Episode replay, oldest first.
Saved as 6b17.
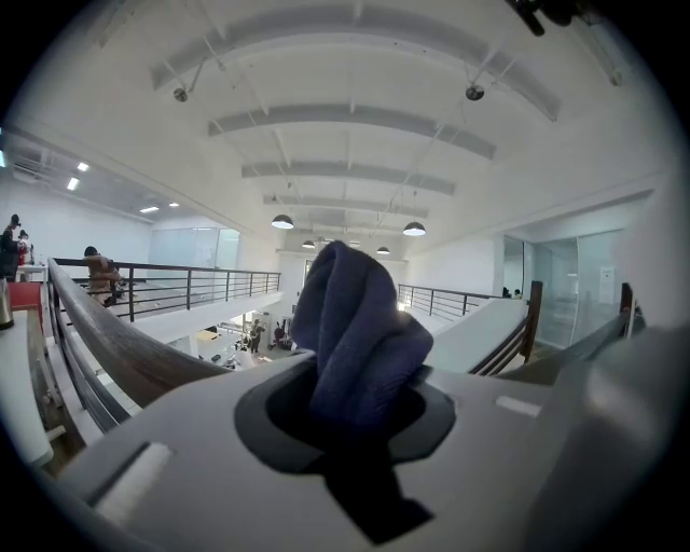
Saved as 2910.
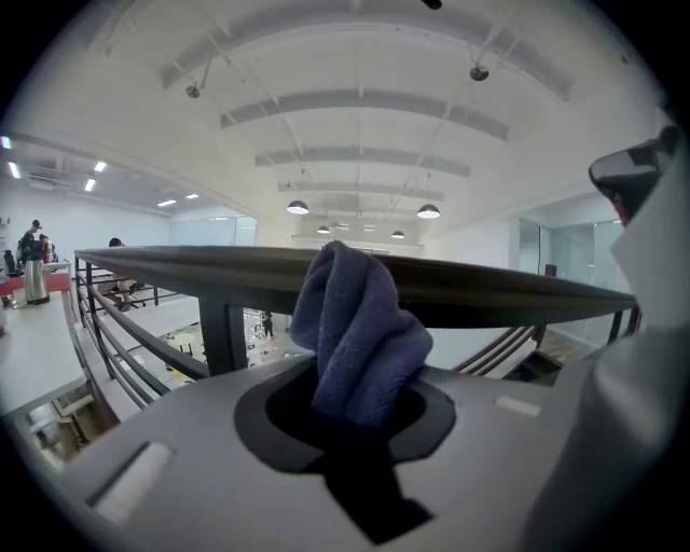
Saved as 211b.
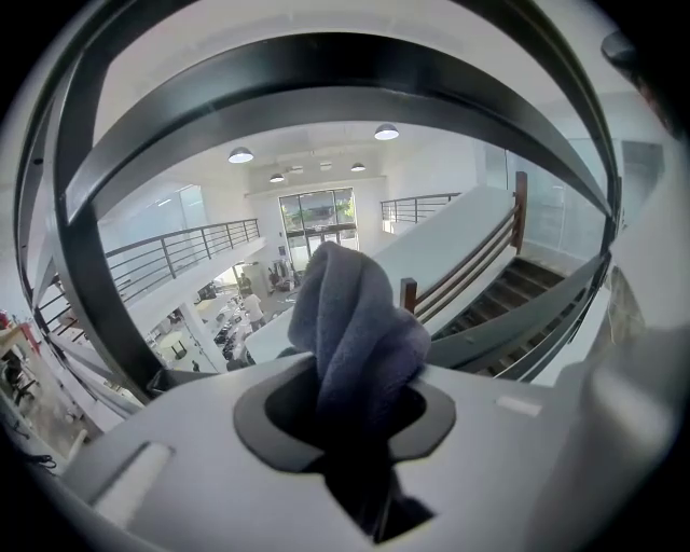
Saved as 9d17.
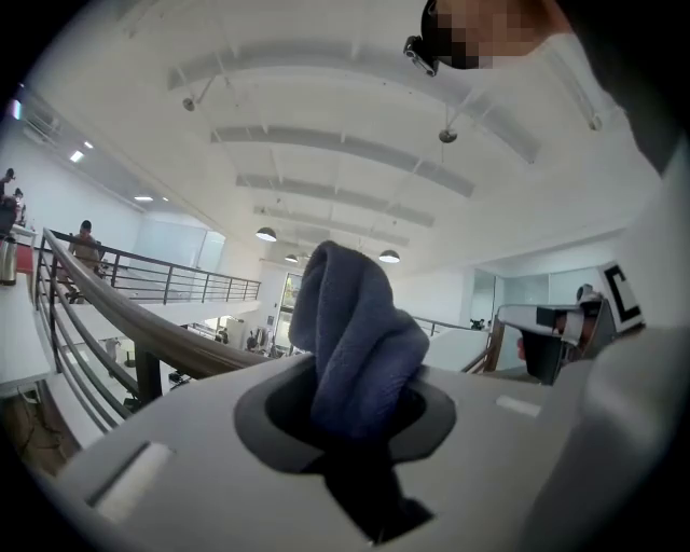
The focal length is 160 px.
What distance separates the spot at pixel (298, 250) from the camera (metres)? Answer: Around 6.60 m
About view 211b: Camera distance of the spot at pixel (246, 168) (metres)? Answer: Around 4.73 m
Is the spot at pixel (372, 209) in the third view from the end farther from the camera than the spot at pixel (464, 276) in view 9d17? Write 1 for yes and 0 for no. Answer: 1
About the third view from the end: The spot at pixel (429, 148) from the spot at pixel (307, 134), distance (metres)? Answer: Around 2.34 m
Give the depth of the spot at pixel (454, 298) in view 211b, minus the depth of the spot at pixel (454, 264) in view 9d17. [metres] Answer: -1.09 m
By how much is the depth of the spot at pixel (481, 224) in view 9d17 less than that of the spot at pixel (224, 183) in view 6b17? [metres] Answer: 0.52 m
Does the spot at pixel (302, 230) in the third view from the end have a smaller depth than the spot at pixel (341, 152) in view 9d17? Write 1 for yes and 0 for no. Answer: 0
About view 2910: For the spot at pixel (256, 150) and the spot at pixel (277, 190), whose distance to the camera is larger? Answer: The spot at pixel (277, 190)
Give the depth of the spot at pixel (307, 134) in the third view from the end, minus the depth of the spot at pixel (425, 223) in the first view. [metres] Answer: -2.29 m
